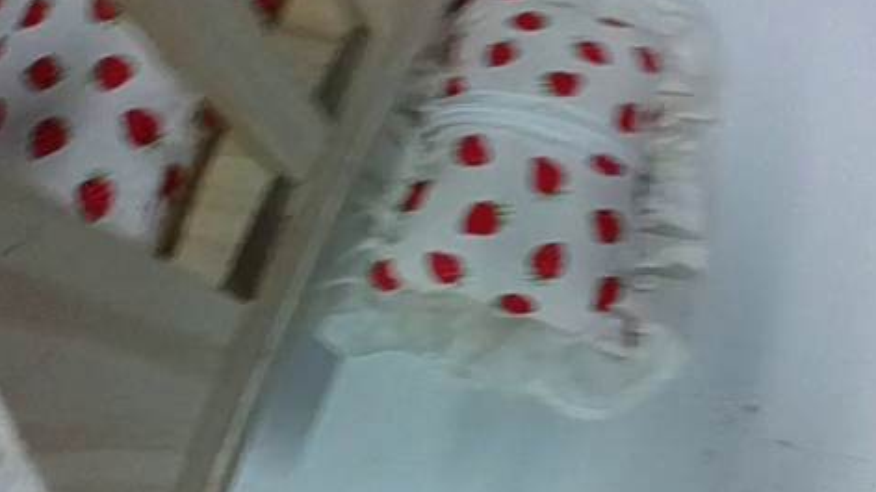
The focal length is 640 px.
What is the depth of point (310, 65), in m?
0.256
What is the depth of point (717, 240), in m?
0.321
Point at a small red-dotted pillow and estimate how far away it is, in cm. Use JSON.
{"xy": [535, 201], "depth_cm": 28.3}
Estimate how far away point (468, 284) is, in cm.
29.3
